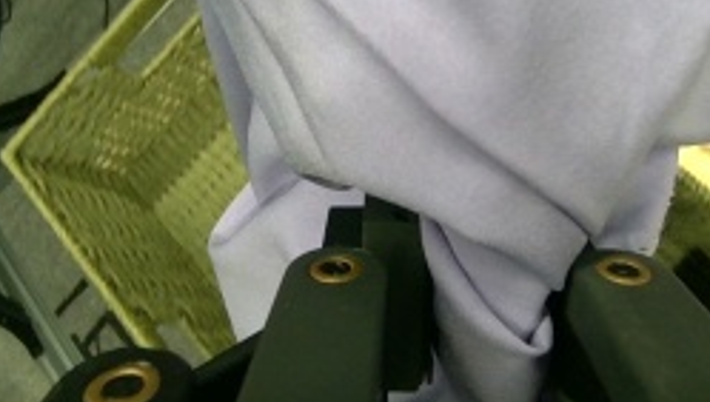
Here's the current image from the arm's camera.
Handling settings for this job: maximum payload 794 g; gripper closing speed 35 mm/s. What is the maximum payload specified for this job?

794 g

From where the camera stands, is the basket near x=138, y=149 or the cloth near x=508, y=21 closer?

cloth

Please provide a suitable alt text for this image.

A dark robotic gripper at a pale, folded cloth in front of a woven basket.

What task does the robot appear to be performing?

The gripper appears to be handling a piece of fabric at a woven basket.

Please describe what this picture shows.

The picture shows a dark gripper with brass-coloured rings at a pale lavender-grey cloth, with a yellowish-green woven basket behind it.

